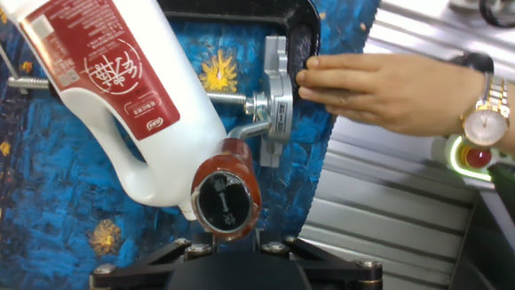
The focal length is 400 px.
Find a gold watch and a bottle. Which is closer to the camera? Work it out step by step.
Gold watch: at (487, 121), depth ~ 37.0 cm
Bottle: at (86, 14), depth ~ 32.9 cm
Depths: 32.9 < 37.0
Closer to the camera: bottle
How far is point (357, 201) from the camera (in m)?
0.52
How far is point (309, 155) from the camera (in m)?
0.49
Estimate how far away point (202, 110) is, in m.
0.38
